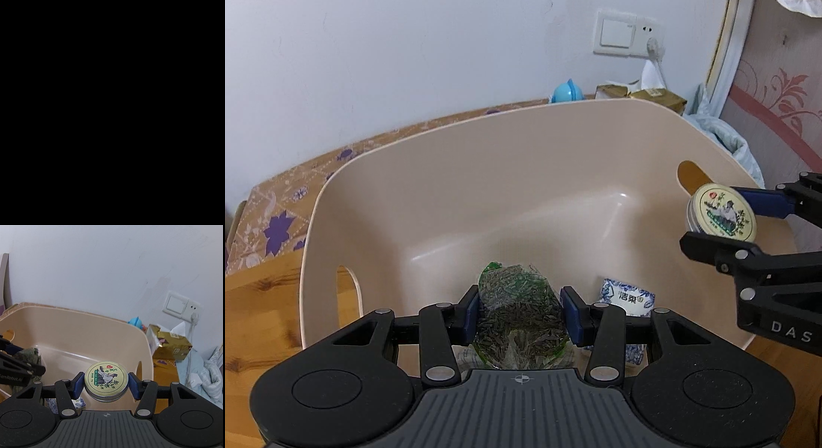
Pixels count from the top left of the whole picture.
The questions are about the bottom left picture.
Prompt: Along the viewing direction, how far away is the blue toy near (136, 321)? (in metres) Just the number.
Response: 0.405

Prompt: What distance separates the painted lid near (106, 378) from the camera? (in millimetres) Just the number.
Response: 128

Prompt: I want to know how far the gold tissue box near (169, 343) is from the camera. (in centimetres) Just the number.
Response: 33.5

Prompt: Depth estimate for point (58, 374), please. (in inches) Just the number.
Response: 10.2

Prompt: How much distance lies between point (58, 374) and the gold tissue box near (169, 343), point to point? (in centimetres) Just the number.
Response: 30.0

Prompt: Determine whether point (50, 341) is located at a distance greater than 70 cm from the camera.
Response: No

